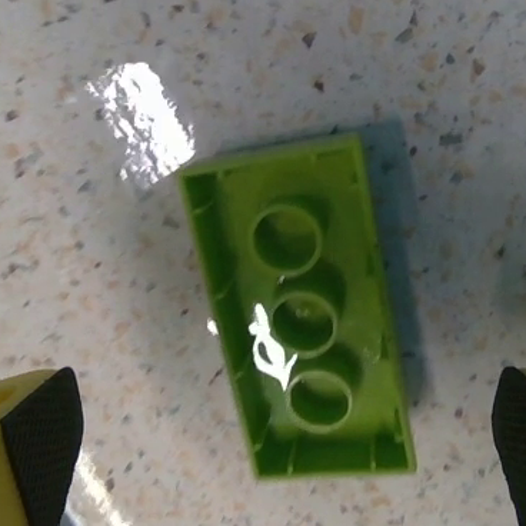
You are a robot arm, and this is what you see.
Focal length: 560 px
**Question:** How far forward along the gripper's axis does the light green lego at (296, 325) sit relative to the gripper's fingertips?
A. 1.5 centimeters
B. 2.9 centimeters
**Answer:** A.

